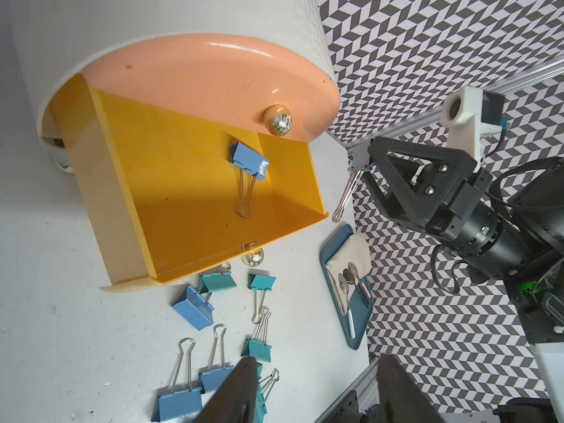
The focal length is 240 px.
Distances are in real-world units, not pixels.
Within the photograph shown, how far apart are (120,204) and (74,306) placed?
17.3 centimetres

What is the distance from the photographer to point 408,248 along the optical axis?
2.501ft

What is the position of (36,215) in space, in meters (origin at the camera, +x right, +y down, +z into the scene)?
(-0.225, 0.005, 0.245)

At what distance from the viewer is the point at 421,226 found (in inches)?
8.71

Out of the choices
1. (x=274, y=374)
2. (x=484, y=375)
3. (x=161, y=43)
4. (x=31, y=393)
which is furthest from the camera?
(x=484, y=375)

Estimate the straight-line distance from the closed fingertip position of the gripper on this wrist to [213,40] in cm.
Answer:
15.1

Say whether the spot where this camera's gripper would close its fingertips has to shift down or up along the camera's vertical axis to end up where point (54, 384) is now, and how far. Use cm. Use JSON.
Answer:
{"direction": "down", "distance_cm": 9.0}

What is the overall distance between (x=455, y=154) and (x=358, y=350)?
2.219 feet

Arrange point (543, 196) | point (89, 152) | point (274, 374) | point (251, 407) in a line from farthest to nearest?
point (274, 374), point (543, 196), point (89, 152), point (251, 407)

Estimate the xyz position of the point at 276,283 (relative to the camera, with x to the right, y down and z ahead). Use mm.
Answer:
(-7, 138, 471)

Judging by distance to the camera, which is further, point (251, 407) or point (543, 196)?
point (543, 196)

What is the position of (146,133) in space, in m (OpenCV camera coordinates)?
(-0.123, -0.067, 0.238)

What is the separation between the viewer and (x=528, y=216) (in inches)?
8.00

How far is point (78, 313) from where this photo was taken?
250 millimetres

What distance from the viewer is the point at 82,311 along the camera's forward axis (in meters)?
0.252

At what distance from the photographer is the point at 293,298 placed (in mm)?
499

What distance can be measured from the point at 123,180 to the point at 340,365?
64.5 centimetres

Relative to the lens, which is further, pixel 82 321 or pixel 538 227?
pixel 82 321

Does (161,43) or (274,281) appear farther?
(274,281)

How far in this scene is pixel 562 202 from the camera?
183mm

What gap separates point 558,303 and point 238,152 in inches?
14.26

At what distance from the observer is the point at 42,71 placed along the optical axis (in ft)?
0.467

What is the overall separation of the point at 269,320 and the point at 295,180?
258 millimetres

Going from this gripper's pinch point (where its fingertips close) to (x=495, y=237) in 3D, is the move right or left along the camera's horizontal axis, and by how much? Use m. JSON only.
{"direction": "right", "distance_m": 0.202}

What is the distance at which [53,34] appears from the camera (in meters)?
0.135

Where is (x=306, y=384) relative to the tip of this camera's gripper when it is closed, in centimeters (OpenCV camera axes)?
(4.2, 28.8, 38.8)

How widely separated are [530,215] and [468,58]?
0.554 meters
